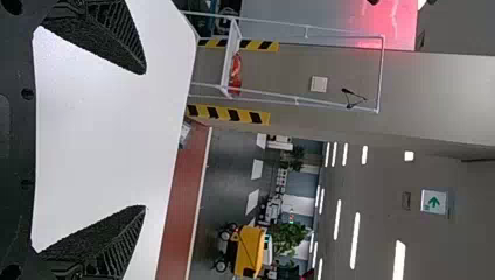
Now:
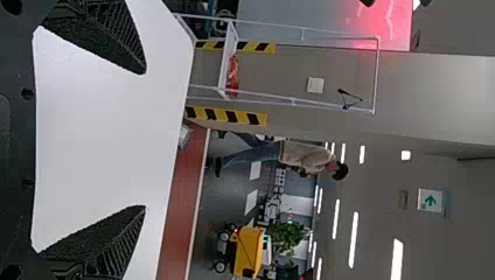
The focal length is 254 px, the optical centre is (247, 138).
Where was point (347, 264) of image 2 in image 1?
[348, 265]
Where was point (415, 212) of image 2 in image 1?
[417, 214]
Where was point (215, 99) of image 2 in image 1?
[217, 98]
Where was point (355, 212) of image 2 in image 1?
[357, 213]
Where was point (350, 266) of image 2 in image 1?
[352, 267]
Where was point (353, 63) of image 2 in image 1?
[357, 62]
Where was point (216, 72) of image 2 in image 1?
[219, 71]
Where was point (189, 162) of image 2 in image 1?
[191, 161]
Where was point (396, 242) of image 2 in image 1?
[398, 243]
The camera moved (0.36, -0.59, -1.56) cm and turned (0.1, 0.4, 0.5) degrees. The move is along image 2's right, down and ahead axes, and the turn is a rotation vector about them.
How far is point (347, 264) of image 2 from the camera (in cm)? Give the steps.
Match in image 1: (348, 265)
Lens distortion: small
Corrected for the turn = (348, 265) rotated by (-0.1, -0.4, -0.5) degrees = (347, 264)
Shift in x = 347 - 347 = 0 px, too small to triangulate
Depth by eye ~ 612.8 cm
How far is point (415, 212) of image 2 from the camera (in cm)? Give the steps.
Match in image 1: (417, 214)
Lens distortion: small
Corrected for the turn = (417, 214) rotated by (-0.1, -0.4, -0.5) degrees = (415, 213)
Shift in y = 213 - 212 = 1 px, too small to triangulate
Depth by eye ~ 324.2 cm
